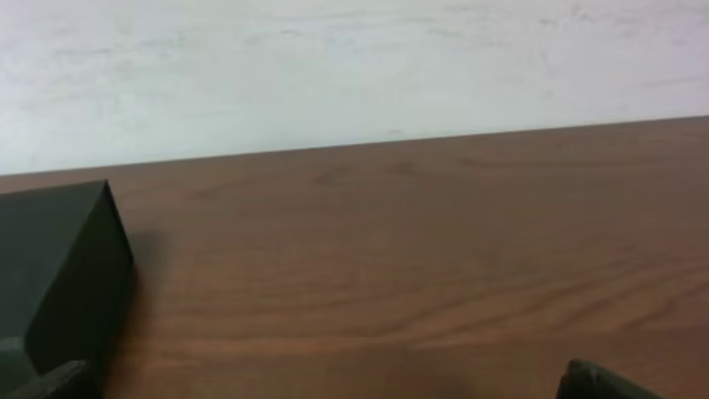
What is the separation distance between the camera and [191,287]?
0.380 meters

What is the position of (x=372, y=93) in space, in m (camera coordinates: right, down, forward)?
(0.021, -0.130, 0.599)

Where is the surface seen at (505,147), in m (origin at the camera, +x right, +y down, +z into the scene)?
(0.181, -0.061, 0.594)

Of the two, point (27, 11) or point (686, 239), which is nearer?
point (686, 239)

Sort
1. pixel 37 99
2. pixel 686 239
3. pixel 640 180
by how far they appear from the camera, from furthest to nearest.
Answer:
pixel 37 99
pixel 640 180
pixel 686 239

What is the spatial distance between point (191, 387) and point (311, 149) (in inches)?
14.84

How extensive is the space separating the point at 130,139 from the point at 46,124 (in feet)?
0.343

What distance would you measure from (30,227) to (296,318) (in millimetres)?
197

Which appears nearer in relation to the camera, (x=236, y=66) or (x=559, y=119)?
(x=236, y=66)

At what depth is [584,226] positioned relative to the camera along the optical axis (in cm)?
43.8

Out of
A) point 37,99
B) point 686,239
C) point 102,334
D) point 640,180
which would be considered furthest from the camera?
point 37,99

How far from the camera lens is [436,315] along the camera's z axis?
343 mm

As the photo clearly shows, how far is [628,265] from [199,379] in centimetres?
33.5

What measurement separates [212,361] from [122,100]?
1.314 feet

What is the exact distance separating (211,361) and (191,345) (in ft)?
0.074

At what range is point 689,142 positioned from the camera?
0.586 meters

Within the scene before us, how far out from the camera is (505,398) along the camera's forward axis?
28.1cm

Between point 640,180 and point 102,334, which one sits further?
point 640,180

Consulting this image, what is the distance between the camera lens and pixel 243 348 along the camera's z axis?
1.051 feet

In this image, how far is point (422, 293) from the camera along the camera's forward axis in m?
0.364

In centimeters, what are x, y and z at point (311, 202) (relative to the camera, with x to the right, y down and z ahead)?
(-4.6, 0.4, 49.6)

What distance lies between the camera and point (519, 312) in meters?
0.344

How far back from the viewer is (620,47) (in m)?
0.598
